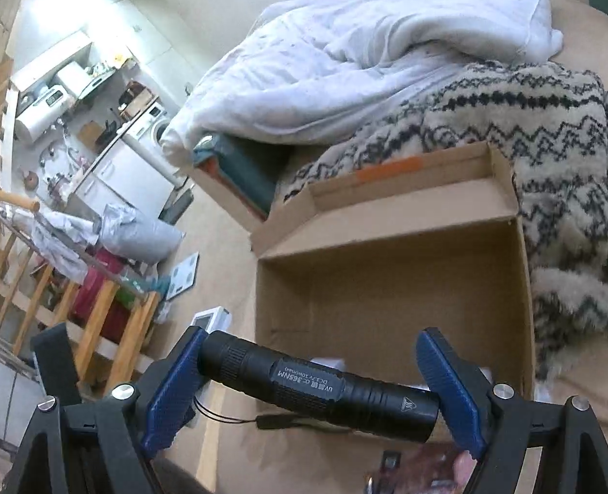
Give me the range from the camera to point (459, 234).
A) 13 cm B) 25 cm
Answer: B) 25 cm
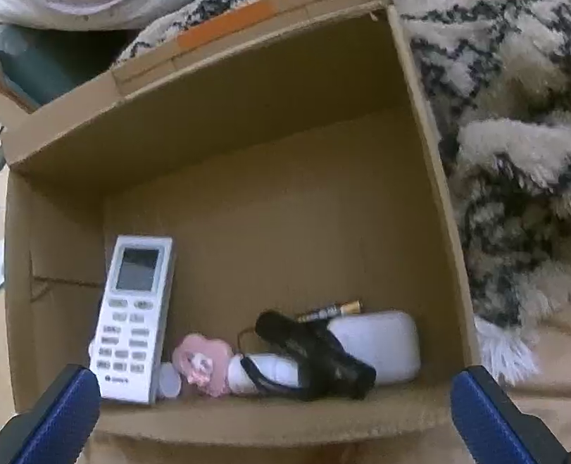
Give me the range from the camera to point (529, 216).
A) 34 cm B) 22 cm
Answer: B) 22 cm
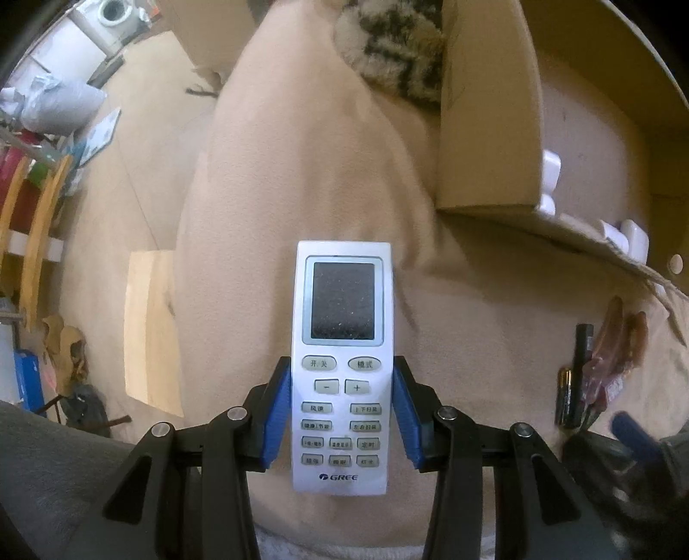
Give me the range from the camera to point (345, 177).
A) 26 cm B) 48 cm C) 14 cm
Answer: C) 14 cm
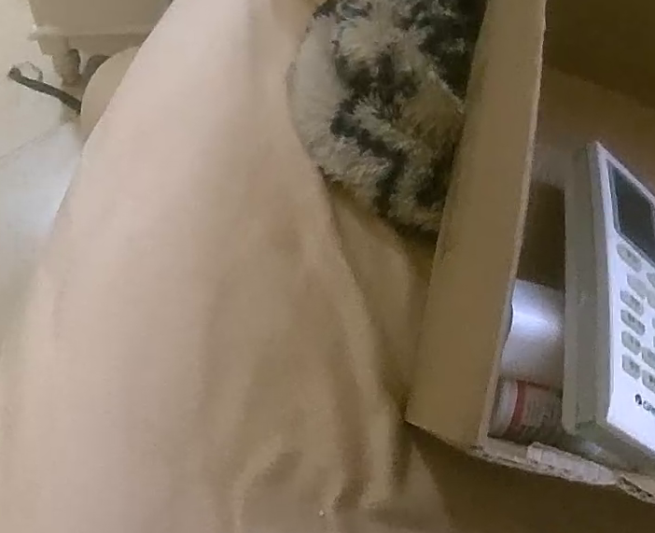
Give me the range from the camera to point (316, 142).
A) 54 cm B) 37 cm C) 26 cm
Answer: C) 26 cm
